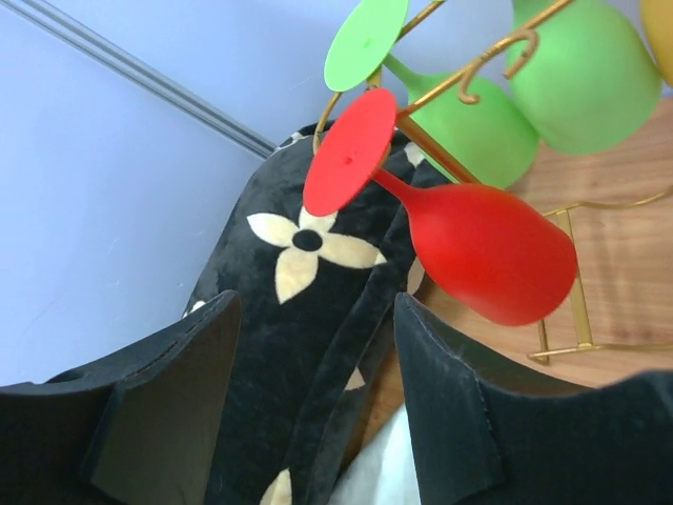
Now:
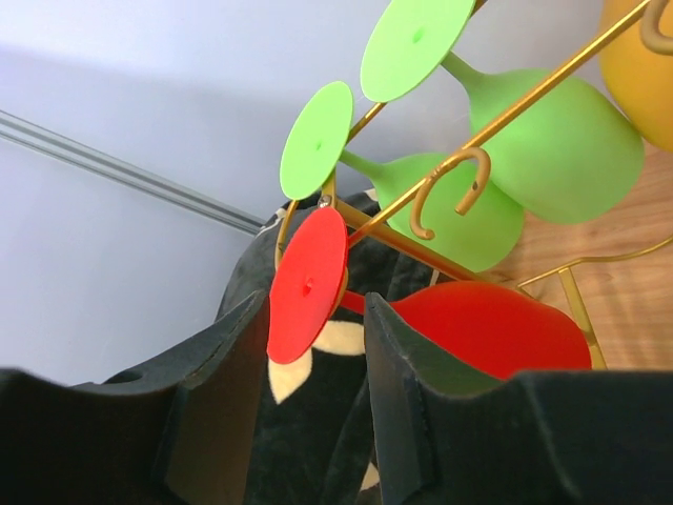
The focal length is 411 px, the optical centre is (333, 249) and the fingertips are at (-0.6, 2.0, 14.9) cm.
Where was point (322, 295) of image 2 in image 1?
[364, 161]
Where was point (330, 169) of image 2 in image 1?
[376, 66]
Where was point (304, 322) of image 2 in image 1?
[342, 187]
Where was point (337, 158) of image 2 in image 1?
[383, 56]
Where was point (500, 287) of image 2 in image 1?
[515, 198]
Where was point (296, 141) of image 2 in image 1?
[344, 38]
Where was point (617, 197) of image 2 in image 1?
[627, 131]
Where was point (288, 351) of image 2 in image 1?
[328, 207]
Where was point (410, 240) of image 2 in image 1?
[435, 142]
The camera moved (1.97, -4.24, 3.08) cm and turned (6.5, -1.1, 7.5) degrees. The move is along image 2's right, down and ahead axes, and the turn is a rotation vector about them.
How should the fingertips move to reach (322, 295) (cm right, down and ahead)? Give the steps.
In image 1: (364, 161)
Lens distortion: small
With the camera's turn undone = (364, 161) rotated by (-6.5, 1.1, -7.5) degrees = (363, 205)
Shift in y = 205 − 295 = -90 px
Pixels from centre = 205 − 249 = -44 px
Depth = (focal length × move down − pixels from centre × move ahead) / shift = (411 × (-4.24) − (-44) × 3.08) / (-90) = (-1742.64 − (-135.52)) / (-90) = -1607.12 / (-90) = 17.9 cm
Right of the camera = (x − centre x) × depth / focal length = (322 − 333) × 17.9 / 411 = -0.5 cm
Down from the camera = (y − centre y) × depth / focal length = (295 − 249) × 17.9 / 411 = 2.0 cm
From the fingertips = (right, down, depth) − fingertips = (-0.5, 2.0, 17.9) − (-0.6, 2.0, 14.9) = (0.1, 0.0, 3.0) cm
Would the fingertips close on that exact spot? no
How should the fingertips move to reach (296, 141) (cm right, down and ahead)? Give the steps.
In image 1: (344, 38)
Lens distortion: small
With the camera's turn undone = (344, 38) rotated by (-6.5, 1.1, -7.5) degrees = (328, 94)
Shift in y = 94 − 141 = -47 px
Pixels from centre = 94 − 249 = -155 px
Depth = (focal length × move down − pixels from centre × move ahead) / shift = (411 × (-4.24) − (-155) × 3.08) / (-47) = (-1742.64 − (-477.4)) / (-47) = -1265.24 / (-47) = 26.9 cm
Right of the camera = (x − centre x) × depth / focal length = (296 − 333) × 26.9 / 411 = -2.4 cm
Down from the camera = (y − centre y) × depth / focal length = (141 − 249) × 26.9 / 411 = -7.1 cm
From the fingertips = (right, down, depth) − fingertips = (-2.4, -7.1, 26.9) − (-0.6, 2.0, 14.9) = (-1.8, -9.1, 12.0) cm
Would the fingertips close on that exact spot? no
